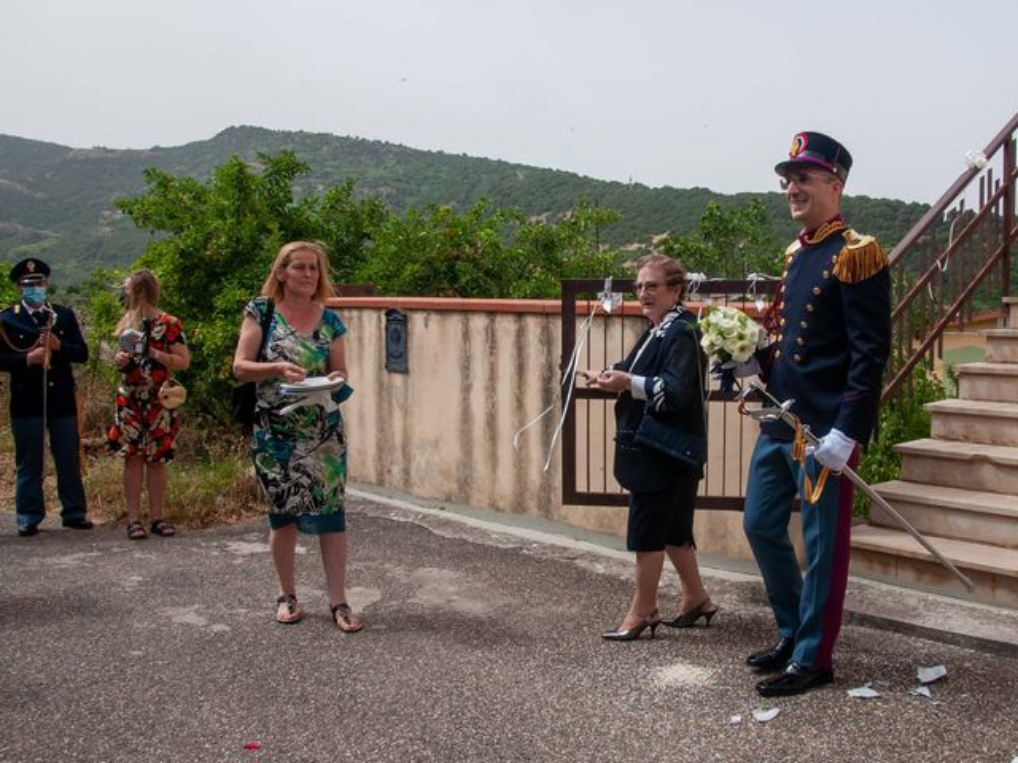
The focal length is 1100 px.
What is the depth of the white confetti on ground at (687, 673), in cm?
465.6
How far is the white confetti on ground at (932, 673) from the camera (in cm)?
456.6
